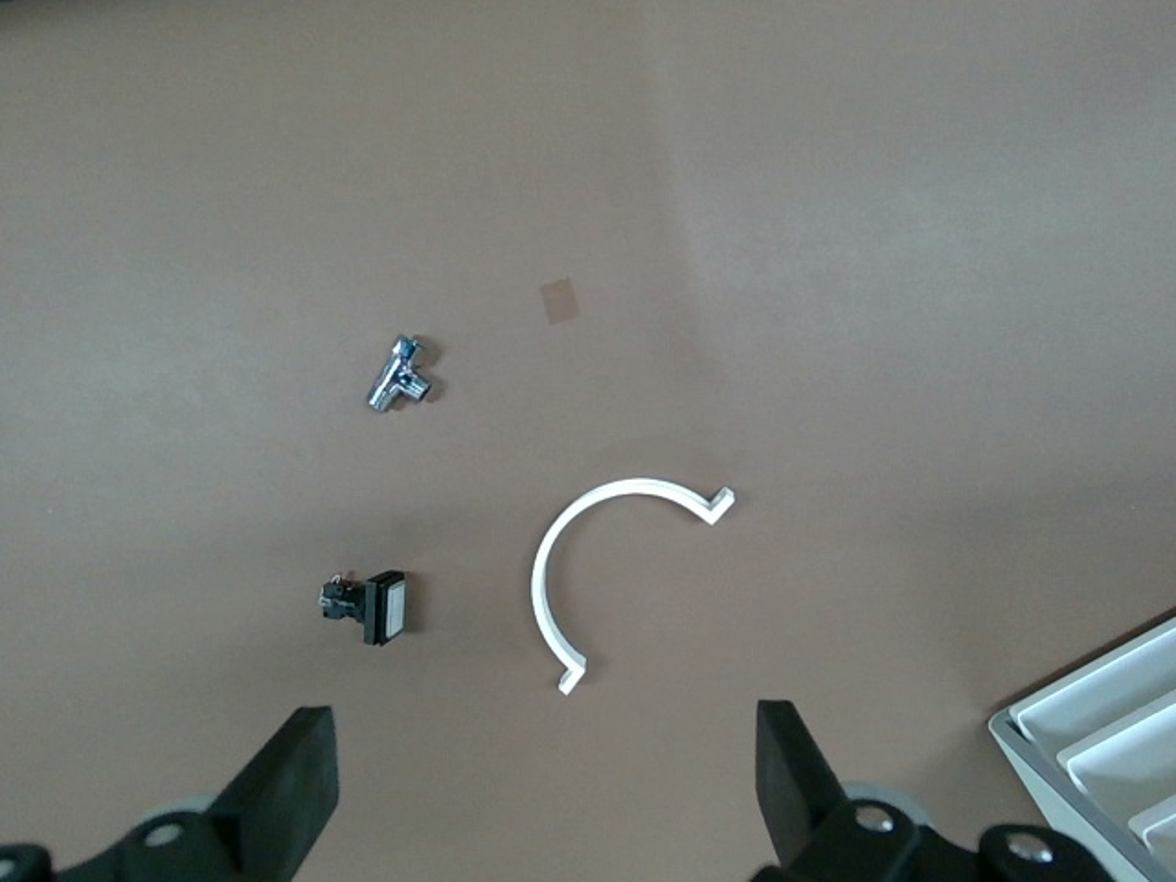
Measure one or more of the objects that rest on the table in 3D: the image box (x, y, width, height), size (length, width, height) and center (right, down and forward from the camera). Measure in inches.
black electrical connector: [320, 571, 86, 74]; [2.4, 1.8, 1.3]; [-6.7, 4.9, 21.3] in

